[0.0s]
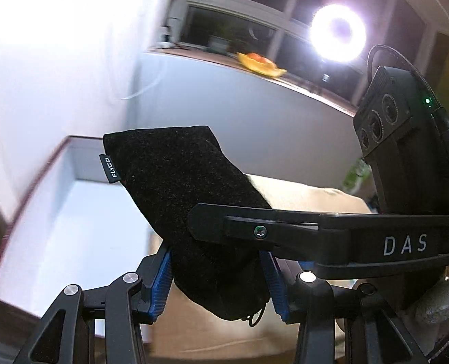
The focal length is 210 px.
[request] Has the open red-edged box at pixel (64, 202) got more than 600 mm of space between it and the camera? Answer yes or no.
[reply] No.
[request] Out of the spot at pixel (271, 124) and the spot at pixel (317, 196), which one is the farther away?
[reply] The spot at pixel (271, 124).
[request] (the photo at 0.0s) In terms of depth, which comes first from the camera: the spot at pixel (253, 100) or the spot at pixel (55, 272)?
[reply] The spot at pixel (55, 272).
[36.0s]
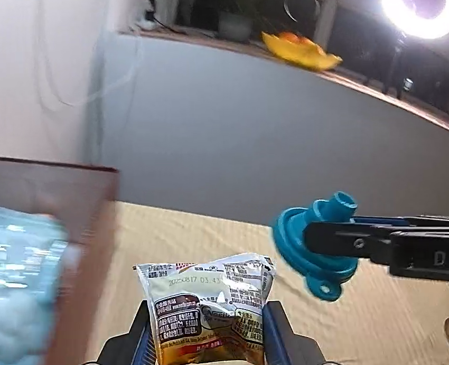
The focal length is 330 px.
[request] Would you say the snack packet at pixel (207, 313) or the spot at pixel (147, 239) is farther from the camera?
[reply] The spot at pixel (147, 239).
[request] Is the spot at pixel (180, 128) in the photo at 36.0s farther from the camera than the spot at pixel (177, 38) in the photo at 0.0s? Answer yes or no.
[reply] No.
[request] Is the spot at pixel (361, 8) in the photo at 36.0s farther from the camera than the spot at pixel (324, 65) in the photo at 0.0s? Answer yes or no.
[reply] Yes.
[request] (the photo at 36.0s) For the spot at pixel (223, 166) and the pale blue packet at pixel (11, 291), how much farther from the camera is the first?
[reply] 618 mm.
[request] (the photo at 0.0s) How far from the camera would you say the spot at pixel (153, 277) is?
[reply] 77 mm.
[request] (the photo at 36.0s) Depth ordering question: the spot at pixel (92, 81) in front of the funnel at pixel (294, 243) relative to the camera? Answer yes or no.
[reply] No.
